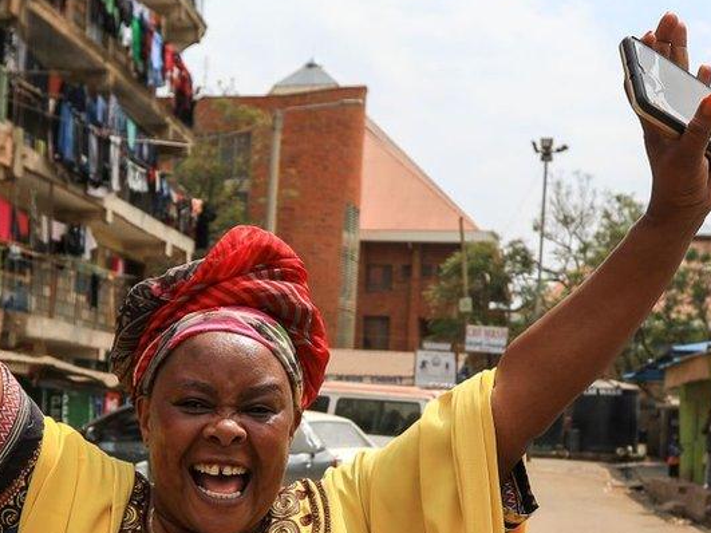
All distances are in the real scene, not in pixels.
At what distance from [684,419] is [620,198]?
18.9 meters

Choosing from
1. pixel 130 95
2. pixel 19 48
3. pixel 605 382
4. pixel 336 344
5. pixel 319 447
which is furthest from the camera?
pixel 336 344

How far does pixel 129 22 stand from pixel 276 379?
25635mm

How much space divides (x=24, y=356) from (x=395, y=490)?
14853 millimetres

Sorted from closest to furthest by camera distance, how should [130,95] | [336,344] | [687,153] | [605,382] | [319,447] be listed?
[687,153] → [319,447] → [130,95] → [605,382] → [336,344]

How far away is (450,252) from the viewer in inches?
2198

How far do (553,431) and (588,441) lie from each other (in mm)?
1219

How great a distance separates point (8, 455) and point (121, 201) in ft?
85.0

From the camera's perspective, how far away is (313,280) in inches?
2014

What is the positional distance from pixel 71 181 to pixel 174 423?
22.6 metres

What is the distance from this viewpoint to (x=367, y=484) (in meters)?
2.09

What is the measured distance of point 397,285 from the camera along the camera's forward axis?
55954mm

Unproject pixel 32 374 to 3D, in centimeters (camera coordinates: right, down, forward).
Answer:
(-417, 139, 1660)

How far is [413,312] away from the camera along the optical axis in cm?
5535

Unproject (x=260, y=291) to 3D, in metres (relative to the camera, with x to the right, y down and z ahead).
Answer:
(-0.15, 0.04, 2.06)

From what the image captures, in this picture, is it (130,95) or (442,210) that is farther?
(442,210)

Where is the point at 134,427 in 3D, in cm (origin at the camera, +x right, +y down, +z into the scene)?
(-201, 147, 1177)

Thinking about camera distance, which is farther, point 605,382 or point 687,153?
point 605,382

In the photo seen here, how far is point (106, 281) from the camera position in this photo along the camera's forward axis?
26314 millimetres

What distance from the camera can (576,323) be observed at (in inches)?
76.0

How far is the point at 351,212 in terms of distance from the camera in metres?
52.5

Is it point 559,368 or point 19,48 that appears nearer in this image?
point 559,368

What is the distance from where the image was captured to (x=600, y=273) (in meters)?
1.97
